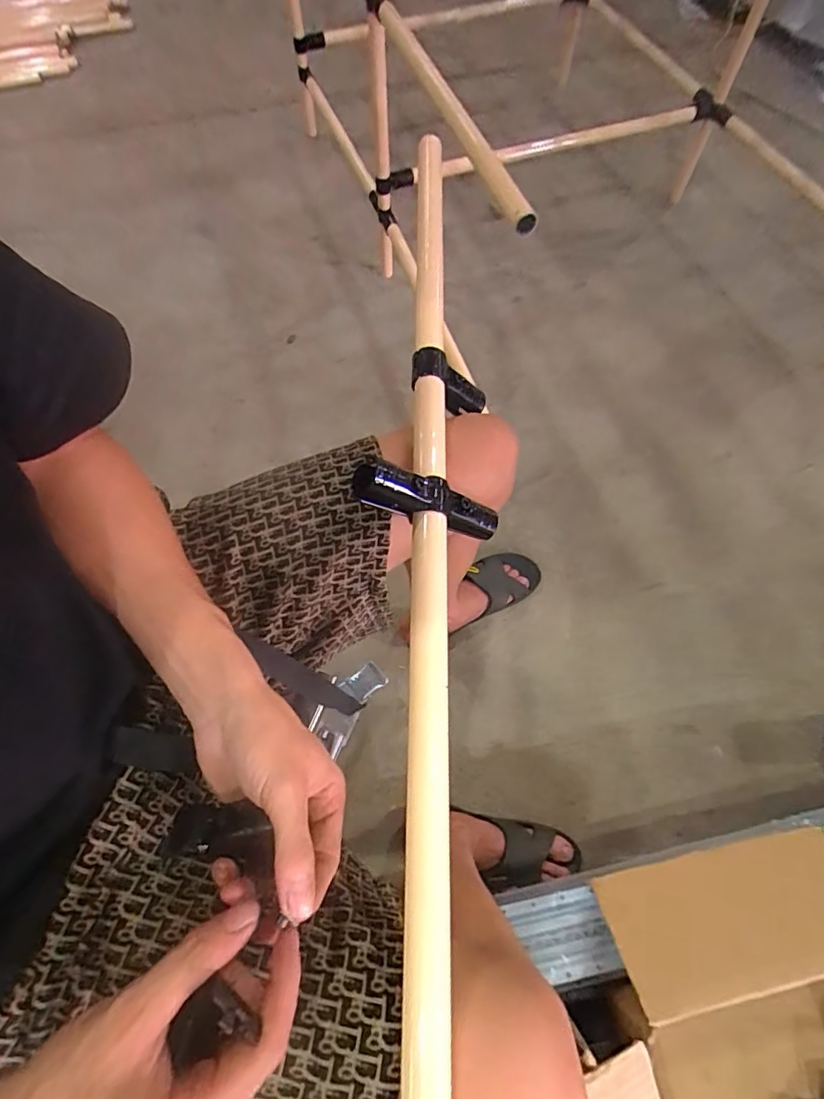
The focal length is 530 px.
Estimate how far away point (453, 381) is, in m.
0.485
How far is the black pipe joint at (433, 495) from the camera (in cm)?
43.1
